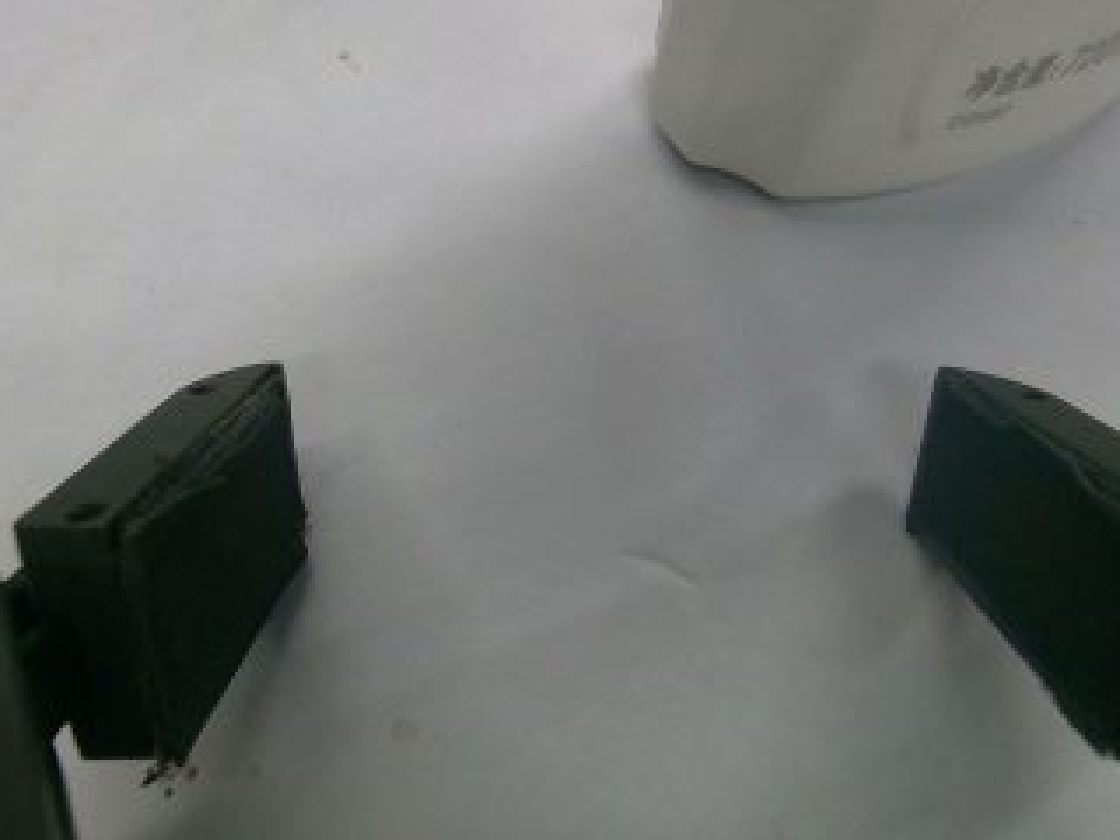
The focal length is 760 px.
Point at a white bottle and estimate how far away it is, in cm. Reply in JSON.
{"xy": [834, 96], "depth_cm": 10.4}
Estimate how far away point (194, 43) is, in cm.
13.9
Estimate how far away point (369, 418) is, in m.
0.110
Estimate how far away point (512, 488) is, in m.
0.106
